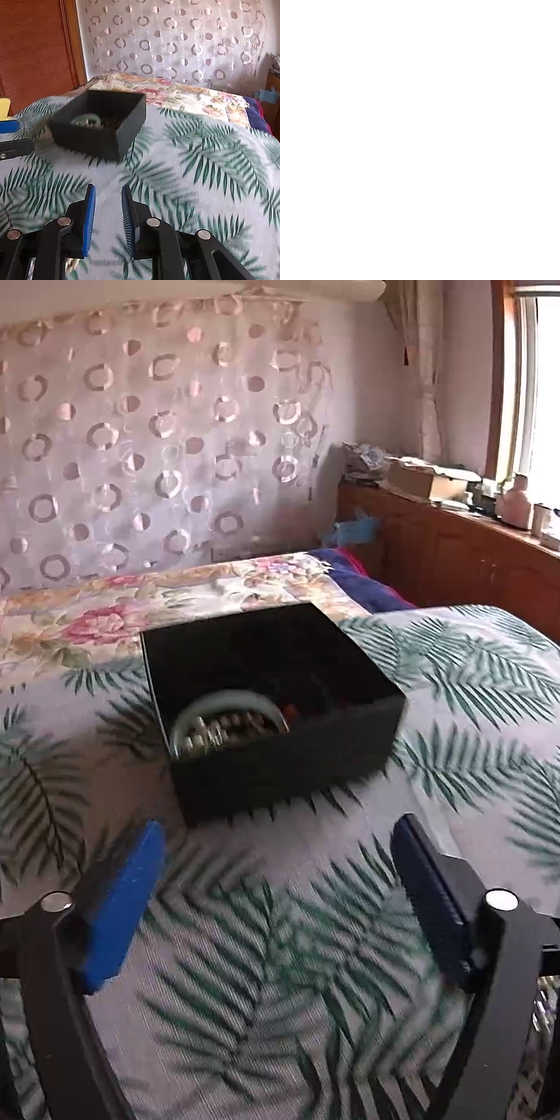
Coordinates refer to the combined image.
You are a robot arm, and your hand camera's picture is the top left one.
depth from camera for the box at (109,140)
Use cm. ~21.6 cm
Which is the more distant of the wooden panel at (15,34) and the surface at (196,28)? the surface at (196,28)
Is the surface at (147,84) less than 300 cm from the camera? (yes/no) yes
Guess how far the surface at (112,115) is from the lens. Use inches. ~13.0 in
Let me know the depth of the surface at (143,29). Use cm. ~171.7 cm
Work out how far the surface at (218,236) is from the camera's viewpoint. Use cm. ~15.0 cm
